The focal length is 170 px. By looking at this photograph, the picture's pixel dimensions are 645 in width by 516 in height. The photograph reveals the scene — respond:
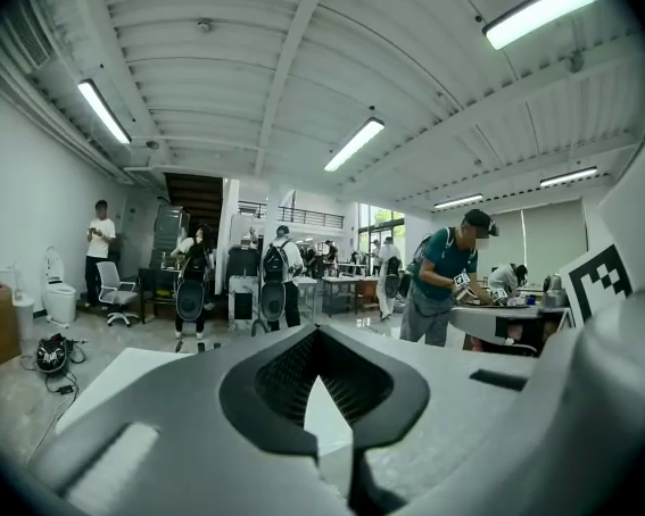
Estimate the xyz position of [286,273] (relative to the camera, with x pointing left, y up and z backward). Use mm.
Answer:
(432, -186, -2021)

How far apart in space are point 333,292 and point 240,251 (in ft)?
6.93

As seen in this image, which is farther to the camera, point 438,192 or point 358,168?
point 438,192

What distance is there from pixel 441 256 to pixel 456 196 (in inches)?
137.34

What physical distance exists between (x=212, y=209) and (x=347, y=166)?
3.02 m

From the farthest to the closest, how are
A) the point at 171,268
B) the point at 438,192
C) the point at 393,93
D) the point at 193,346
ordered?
the point at 438,192
the point at 171,268
the point at 193,346
the point at 393,93

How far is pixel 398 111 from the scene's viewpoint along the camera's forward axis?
56.99 inches

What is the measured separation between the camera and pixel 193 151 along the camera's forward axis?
7.076 feet

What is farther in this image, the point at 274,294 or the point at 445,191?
the point at 445,191

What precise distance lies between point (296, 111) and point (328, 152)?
0.92 metres

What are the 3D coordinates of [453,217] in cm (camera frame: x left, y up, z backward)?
(-386.4, 112.6, -427.2)

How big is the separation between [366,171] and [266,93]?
6.732 ft

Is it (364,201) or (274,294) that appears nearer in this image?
(274,294)

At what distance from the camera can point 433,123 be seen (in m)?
1.51

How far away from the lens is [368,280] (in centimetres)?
379.5

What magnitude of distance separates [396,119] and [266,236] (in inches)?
105.48

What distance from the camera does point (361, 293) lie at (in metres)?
4.05

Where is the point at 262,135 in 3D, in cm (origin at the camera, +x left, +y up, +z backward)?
(76.0, 152.6, -177.9)

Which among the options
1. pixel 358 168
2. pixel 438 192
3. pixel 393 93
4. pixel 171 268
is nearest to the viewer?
pixel 393 93

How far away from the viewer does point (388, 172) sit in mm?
2891

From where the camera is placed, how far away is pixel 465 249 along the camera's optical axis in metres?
1.03

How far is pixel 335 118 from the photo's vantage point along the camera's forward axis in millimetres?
1670

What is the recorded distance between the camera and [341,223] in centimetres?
536.1
